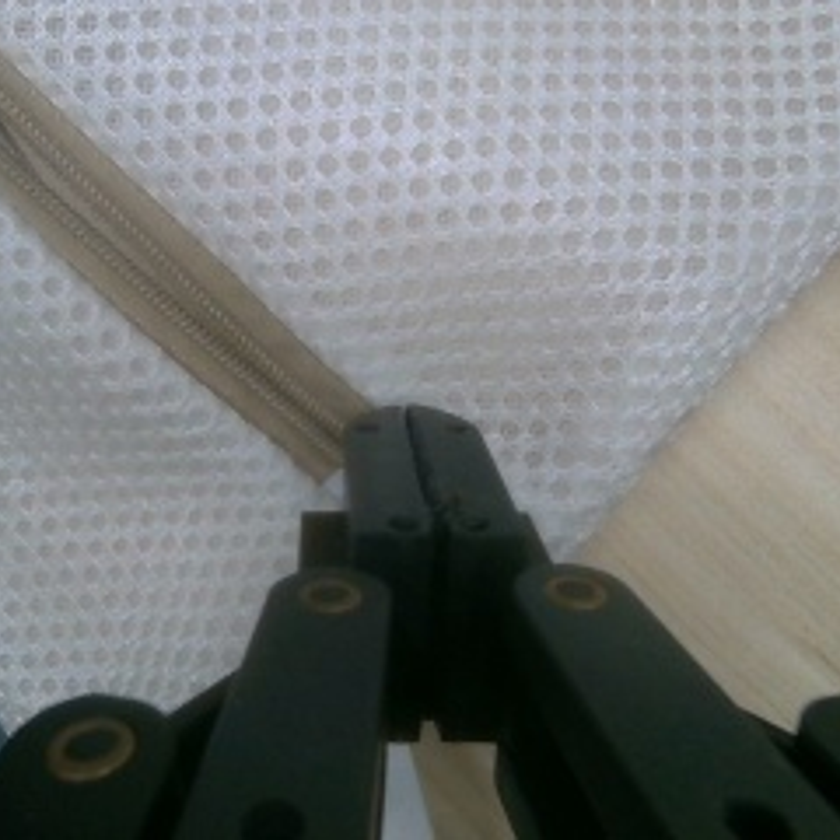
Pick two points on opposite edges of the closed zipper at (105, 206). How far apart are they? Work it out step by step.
Actual size ≈ 1.5 cm
Opposite edges: (62, 253), (132, 179)
Size in the image = √((132 - 62)² + (253 - 179)²) = 102 px
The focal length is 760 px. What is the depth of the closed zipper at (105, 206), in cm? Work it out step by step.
Distance from the camera = focal length × actual size / size in the image = 760 × 1.5 / 102 = 11.2 cm
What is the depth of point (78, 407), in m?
0.103
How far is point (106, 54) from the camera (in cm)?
10.7
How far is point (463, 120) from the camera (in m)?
0.097
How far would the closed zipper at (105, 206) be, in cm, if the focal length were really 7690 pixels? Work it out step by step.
Distance from the camera = focal length × actual size / size in the image = 7690 × 1.5 / 102 = 113.1 cm
